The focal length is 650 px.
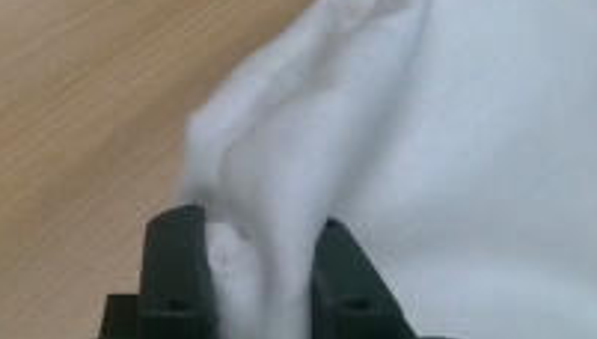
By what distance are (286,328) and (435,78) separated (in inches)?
1.87

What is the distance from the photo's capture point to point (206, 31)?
21.0 centimetres

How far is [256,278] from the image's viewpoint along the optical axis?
0.088 metres

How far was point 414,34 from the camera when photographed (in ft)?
0.346

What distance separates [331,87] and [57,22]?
0.452ft

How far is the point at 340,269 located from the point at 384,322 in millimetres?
11

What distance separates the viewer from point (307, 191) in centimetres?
9.0

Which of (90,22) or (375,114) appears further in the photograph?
(90,22)

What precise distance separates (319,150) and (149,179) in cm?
9.6

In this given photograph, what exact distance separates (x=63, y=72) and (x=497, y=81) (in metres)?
0.131

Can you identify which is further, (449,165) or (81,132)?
(81,132)

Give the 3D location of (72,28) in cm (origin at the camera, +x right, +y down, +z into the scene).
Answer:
(-7.3, -4.6, 20.2)

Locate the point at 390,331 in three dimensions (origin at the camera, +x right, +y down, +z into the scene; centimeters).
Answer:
(1.0, 1.9, 7.7)

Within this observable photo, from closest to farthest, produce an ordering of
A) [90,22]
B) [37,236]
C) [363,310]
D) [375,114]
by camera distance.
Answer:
[363,310] < [375,114] < [37,236] < [90,22]

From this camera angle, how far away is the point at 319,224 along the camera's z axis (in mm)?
92

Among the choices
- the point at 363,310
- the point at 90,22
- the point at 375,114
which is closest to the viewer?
the point at 363,310

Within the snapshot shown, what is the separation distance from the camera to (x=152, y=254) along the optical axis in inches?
3.43

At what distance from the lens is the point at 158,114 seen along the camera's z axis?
0.190 meters

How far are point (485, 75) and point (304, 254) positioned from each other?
4.4cm

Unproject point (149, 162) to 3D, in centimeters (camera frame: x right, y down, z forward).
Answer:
(-4.3, -0.2, 18.1)

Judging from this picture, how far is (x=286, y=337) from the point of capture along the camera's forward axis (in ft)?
0.277

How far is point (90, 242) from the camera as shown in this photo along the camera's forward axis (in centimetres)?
16.4

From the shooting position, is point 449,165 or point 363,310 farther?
point 449,165
